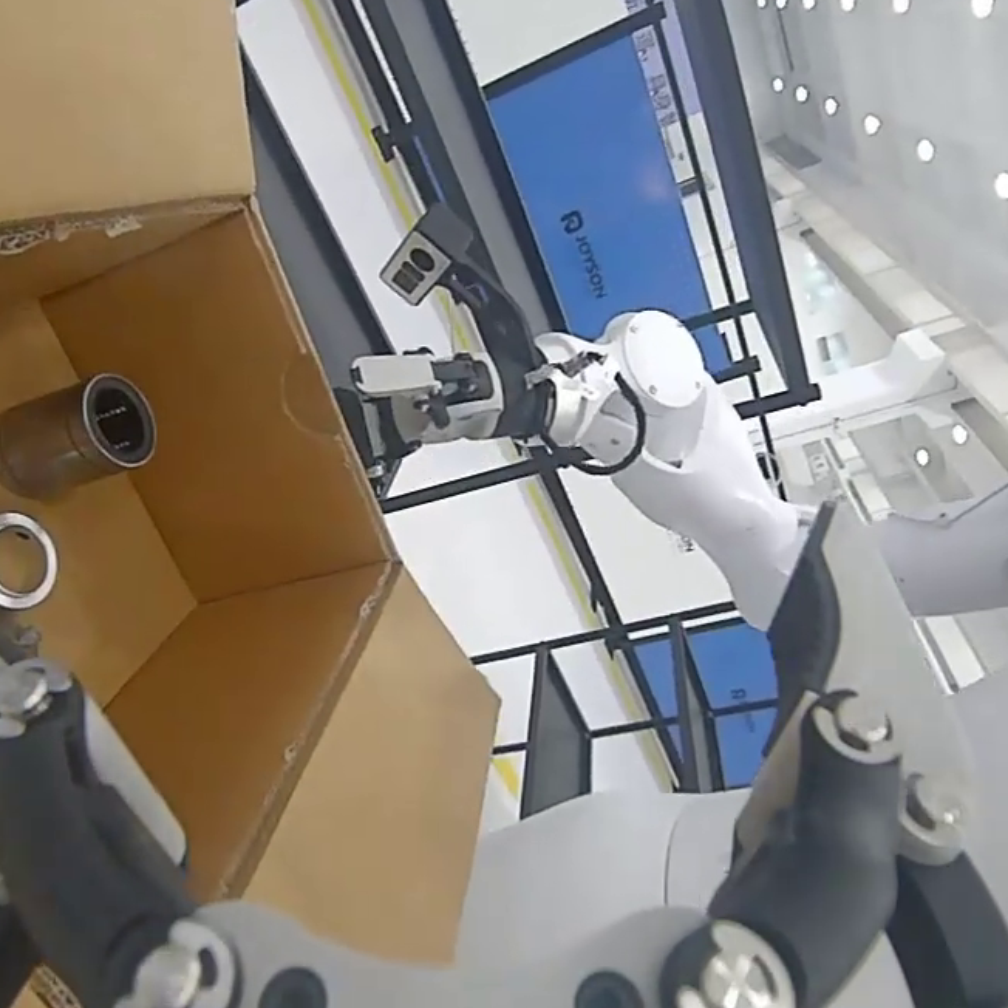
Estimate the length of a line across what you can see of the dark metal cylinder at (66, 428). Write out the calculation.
Actual size ≈ 4.8 cm
Endpoints: (53, 392), (86, 481)
Apparent size = √((86 − 53)² + (481 − 392)²) = 95 px
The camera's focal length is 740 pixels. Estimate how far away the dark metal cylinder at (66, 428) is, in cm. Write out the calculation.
Distance from the camera = focal length × actual size / apparent size = 740 × 4.8 / 95 = 37.4 cm
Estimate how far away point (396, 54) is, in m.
0.837
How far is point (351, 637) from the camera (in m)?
0.386
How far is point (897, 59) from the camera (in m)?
4.989
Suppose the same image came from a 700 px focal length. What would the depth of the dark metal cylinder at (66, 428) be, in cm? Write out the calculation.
Distance from the camera = focal length × actual size / apparent size = 700 × 4.8 / 95 = 35.4 cm
